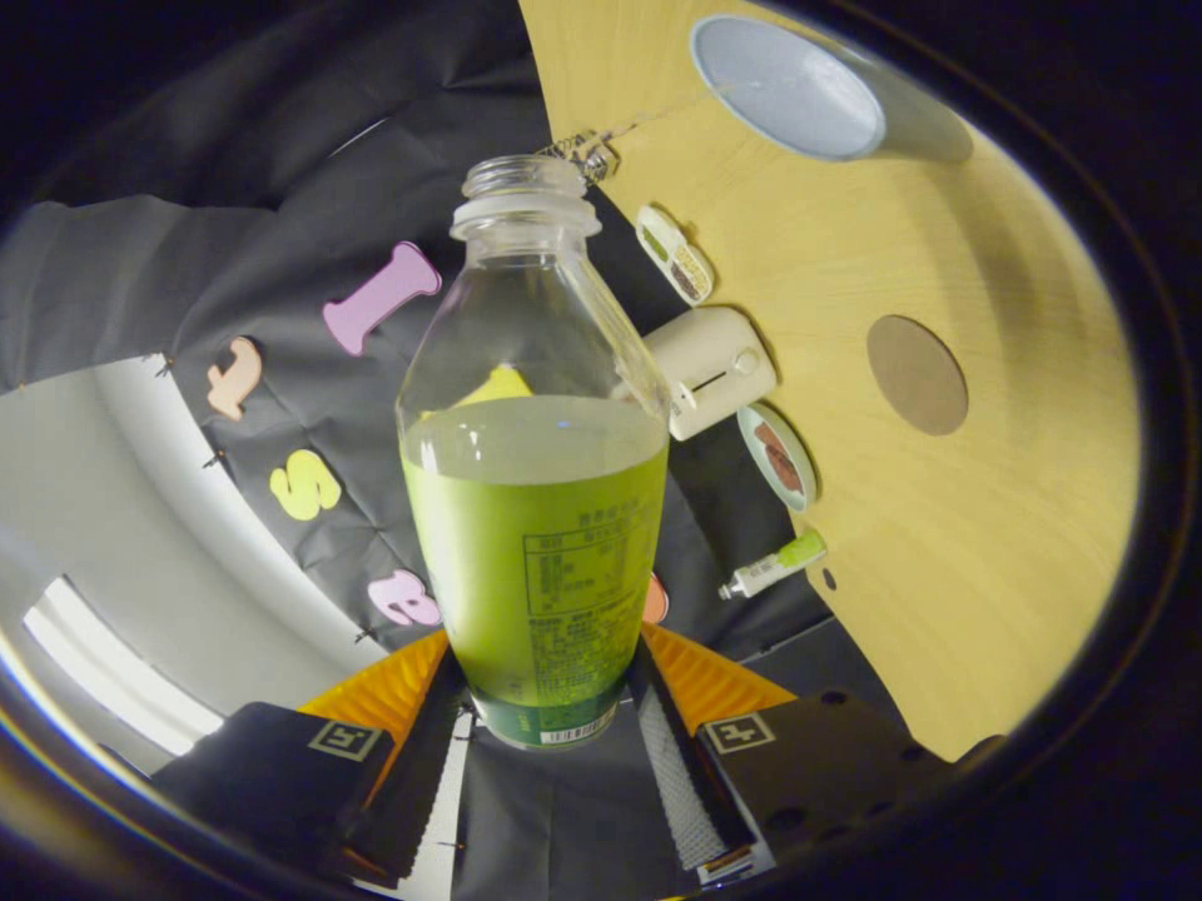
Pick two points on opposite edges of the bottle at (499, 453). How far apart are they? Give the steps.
True size ≈ 5.8 cm
Edge pixels: (401, 453), (666, 453)
Size in pixels = 666 − 401 = 265 px
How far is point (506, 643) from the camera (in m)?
0.092
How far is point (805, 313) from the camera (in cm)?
35.2
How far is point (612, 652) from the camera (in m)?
0.100
